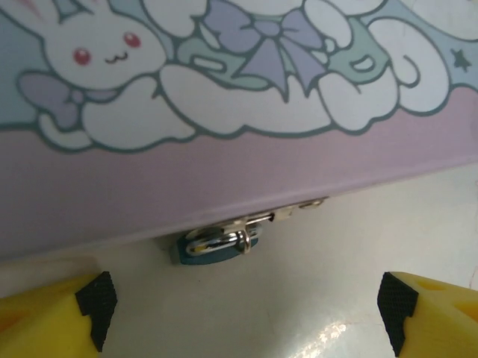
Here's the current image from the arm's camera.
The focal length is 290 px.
Determine whether the padlock @ (216, 250) is within 0.03 m of the end-effector fingertips. Return a boolean.
Answer: True
